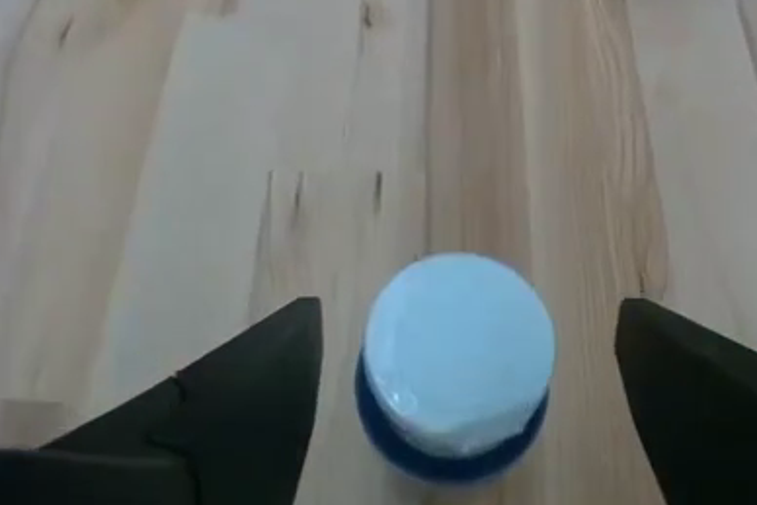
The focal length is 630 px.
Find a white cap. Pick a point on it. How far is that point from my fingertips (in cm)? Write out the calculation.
Where the fingertips would meet: pixel (483, 323), depth ≈ 11.0 cm
White cap: pixel (457, 334), depth ≈ 8.8 cm
Forward = object depth - fingertip depth = 8.8 - 11.0 = -2.2 cm
Right of the fingertips ≈ -0.6 cm
Down from the fingertips ≈ -0.2 cm
Distance = sqrt(forward^2 + right^2 + down^2) = sqrt((-2.2)^2 + (-0.6)^2 + (-0.2)^2) = 2.3 cm
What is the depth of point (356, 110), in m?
0.23
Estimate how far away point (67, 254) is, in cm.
20.2
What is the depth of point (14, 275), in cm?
19.8
